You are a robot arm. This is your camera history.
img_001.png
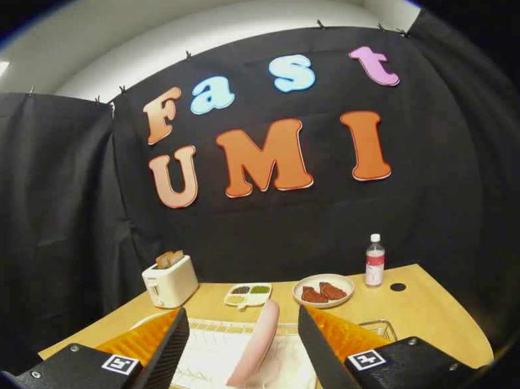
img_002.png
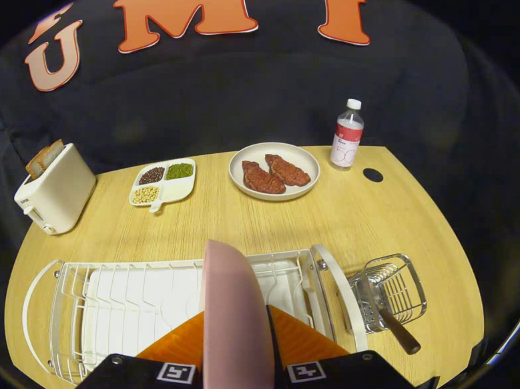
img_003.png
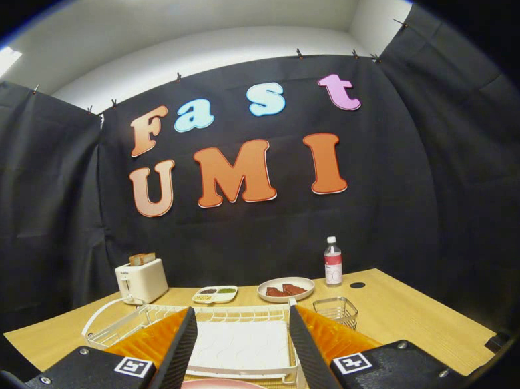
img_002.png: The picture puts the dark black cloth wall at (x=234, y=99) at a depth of 51 cm.
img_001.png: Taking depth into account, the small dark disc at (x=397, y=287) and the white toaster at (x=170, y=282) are 71 cm apart.
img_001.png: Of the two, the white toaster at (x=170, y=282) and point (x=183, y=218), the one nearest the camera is the white toaster at (x=170, y=282).
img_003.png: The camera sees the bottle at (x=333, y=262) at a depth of 65 cm.
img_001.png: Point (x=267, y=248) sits 83 cm from the camera.
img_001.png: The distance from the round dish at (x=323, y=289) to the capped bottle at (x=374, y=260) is 19 cm.
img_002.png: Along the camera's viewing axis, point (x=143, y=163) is 62 cm out.
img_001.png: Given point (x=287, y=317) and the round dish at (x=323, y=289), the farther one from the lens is the round dish at (x=323, y=289).
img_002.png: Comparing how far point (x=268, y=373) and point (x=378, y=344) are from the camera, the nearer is point (x=268, y=373).
